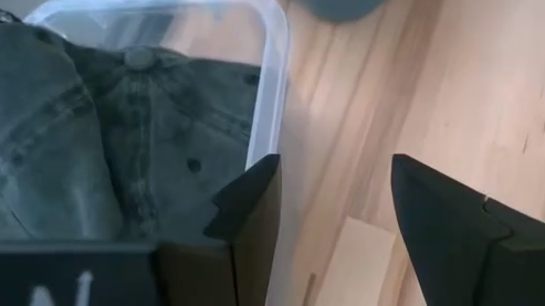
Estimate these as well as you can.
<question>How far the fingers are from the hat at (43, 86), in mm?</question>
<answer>139 millimeters.</answer>
